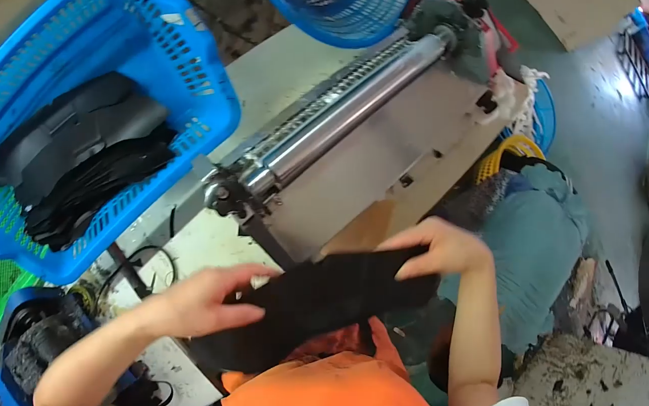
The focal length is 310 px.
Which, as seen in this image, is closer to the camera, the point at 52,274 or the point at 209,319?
the point at 209,319

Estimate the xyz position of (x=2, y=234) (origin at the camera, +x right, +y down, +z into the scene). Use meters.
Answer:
(-0.565, 0.048, 0.323)

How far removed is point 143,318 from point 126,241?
1.417 ft

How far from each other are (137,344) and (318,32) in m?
0.621

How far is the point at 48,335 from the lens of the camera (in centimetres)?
33.9

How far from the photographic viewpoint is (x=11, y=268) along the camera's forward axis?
50.2 centimetres

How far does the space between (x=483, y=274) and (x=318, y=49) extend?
0.612 m

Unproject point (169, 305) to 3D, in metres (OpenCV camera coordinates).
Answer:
(-0.137, 0.093, 0.242)

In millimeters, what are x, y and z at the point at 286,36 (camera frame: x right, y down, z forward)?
(-77, -409, 677)

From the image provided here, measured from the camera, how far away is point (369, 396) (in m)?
0.222

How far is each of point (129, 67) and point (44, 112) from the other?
0.202 meters

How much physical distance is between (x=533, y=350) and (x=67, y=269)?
85.81 inches

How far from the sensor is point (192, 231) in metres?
0.593

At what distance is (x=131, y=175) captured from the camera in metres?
0.501

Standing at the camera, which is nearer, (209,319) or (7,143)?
(209,319)

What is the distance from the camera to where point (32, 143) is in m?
0.388

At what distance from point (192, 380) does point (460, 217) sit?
0.908 meters

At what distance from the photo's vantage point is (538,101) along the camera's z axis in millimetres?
1385

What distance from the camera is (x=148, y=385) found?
1.672ft

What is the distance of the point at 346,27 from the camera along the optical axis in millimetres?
660
